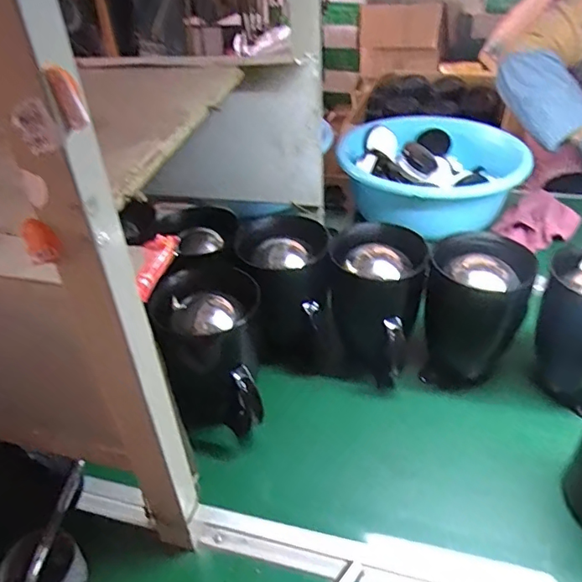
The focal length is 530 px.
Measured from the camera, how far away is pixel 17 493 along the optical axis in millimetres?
564

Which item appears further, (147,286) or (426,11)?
(426,11)

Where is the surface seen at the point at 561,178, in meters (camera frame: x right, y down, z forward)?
(0.592, -0.247, 1.164)

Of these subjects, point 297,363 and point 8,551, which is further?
point 297,363

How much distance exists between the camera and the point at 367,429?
2.254 ft

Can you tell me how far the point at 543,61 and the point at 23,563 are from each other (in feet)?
3.904

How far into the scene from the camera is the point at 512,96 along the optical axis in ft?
3.599

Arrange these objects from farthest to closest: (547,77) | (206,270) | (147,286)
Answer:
1. (547,77)
2. (206,270)
3. (147,286)

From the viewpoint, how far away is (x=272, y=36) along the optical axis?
4.323ft

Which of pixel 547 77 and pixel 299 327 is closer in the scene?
pixel 299 327

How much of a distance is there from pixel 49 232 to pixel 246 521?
0.396 metres

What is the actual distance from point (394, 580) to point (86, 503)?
0.340 metres

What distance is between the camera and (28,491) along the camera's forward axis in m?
0.566

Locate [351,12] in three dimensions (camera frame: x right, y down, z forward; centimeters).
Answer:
(27.5, -125.6, 240.4)

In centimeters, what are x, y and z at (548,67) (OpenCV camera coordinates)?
(51.6, -44.7, 106.4)

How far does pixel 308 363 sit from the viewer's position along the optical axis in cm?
74.0

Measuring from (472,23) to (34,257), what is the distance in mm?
2747

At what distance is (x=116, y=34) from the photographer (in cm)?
119.8

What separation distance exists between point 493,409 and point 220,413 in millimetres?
360

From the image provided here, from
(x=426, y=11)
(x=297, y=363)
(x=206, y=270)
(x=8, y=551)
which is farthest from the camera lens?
(x=426, y=11)

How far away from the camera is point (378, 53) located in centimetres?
229.9

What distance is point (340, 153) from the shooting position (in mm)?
1032

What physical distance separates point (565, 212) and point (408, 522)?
0.698 m
